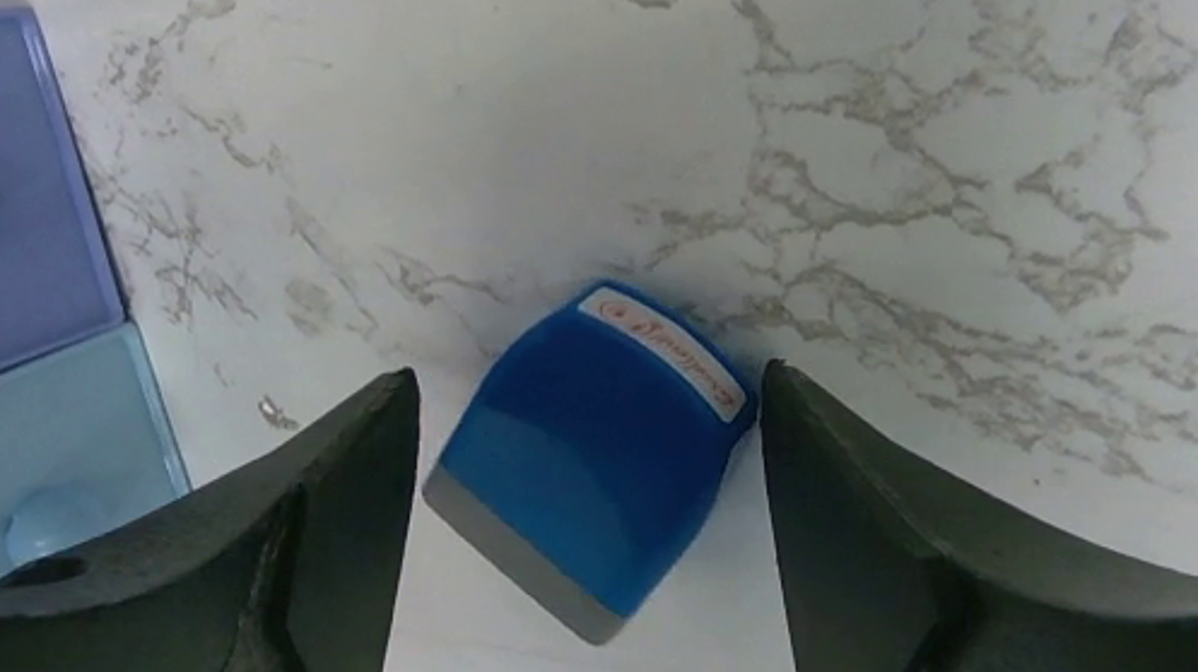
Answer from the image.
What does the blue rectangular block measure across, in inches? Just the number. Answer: 1.6
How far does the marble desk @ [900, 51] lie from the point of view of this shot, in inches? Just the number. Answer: 5.0
